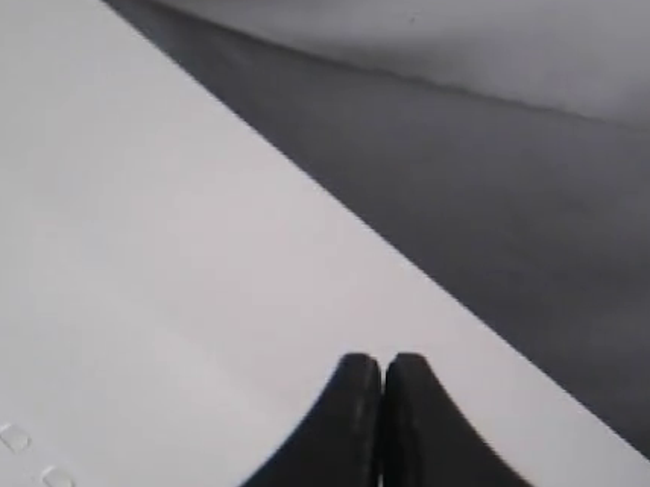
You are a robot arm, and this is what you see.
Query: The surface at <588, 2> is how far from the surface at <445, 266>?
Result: Roughly 43.6 cm
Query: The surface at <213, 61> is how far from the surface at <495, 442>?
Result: Roughly 77.0 cm
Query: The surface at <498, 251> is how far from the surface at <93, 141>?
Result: Roughly 55.3 cm
